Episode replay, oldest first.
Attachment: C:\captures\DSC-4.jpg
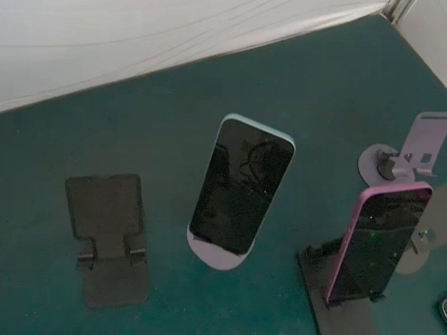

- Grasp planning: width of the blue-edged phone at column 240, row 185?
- 70 millimeters
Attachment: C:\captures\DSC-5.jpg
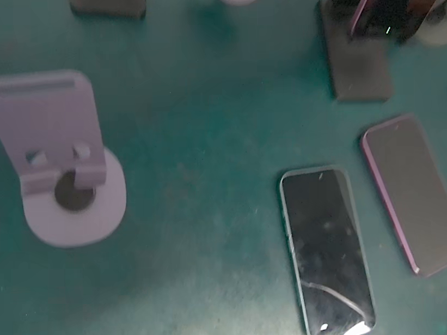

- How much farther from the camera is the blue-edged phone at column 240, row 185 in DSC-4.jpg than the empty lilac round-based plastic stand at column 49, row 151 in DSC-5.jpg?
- 113 millimeters
